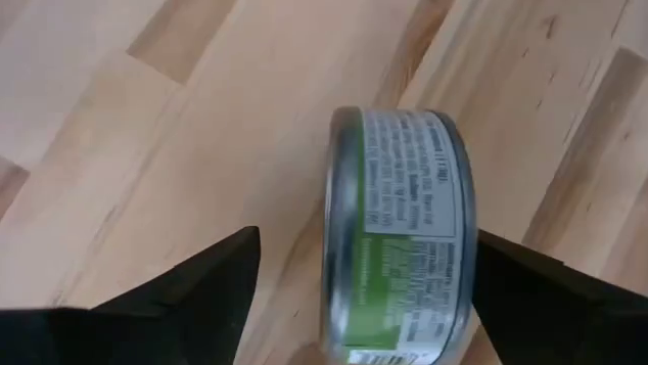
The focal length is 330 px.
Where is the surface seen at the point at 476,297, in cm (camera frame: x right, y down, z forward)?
(4.3, 3.3, 9.2)

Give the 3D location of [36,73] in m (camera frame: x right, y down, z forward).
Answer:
(-0.137, -0.052, 0.159)

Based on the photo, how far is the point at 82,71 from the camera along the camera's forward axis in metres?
0.160

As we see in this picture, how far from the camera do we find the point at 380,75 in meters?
0.166

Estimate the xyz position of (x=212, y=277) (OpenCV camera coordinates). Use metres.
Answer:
(-0.024, 0.020, 0.072)

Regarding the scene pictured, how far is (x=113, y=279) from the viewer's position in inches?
6.10

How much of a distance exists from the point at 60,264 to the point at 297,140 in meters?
0.124

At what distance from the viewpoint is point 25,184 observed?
0.156 m

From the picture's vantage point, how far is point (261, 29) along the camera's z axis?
165 mm

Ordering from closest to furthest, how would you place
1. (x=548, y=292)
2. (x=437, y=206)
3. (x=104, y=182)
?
(x=548, y=292) < (x=437, y=206) < (x=104, y=182)

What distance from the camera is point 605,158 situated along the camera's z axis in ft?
0.551

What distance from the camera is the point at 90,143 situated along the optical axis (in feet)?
0.519

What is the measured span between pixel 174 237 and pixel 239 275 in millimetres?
86

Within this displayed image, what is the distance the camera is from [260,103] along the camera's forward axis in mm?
163

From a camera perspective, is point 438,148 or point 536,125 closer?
point 438,148

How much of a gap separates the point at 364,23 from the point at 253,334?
162 mm

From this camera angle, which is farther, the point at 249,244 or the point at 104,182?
the point at 104,182

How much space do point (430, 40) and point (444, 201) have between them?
0.116 meters

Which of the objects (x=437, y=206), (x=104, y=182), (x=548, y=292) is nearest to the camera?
(x=548, y=292)

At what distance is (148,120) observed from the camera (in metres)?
0.160

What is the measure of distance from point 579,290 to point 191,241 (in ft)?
0.482

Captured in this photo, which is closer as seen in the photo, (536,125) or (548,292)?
(548,292)

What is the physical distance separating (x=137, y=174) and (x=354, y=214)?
0.121 m
